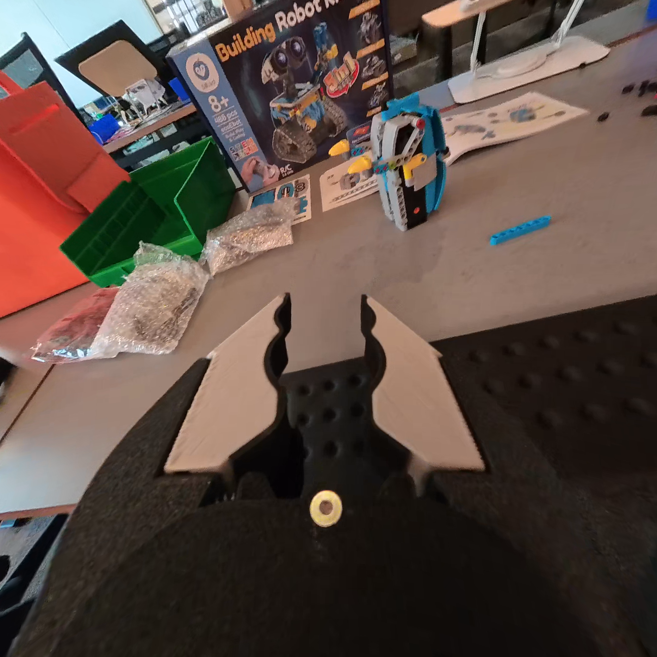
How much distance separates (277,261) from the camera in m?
0.395

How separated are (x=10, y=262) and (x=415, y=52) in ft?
13.345

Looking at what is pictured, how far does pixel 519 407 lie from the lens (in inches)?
6.70

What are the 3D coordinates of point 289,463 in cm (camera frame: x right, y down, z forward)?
(-2.7, 9.2, 19.6)

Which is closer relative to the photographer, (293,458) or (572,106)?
(293,458)

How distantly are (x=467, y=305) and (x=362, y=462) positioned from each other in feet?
0.530

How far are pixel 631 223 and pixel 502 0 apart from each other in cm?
40.6

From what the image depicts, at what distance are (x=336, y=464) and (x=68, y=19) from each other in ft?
15.733

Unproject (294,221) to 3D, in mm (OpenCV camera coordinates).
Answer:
(-54, -172, 448)

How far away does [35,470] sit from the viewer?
0.303 m

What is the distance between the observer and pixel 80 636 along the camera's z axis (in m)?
0.039

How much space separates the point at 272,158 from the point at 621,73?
1.787ft

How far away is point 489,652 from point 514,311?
0.791 feet

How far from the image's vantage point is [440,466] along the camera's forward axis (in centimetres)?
6.3

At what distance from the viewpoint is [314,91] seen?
0.471m

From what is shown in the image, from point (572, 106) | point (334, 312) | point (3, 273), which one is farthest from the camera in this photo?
point (3, 273)

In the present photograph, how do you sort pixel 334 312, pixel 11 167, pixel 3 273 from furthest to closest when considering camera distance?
pixel 3 273
pixel 11 167
pixel 334 312

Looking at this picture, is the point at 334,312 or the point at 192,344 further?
the point at 192,344

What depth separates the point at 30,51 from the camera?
0.797 m

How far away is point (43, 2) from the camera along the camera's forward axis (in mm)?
2665

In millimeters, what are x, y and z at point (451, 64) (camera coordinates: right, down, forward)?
(700, -1511, 1594)

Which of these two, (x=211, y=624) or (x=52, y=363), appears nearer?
(x=211, y=624)

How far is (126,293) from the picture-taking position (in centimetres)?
38.4
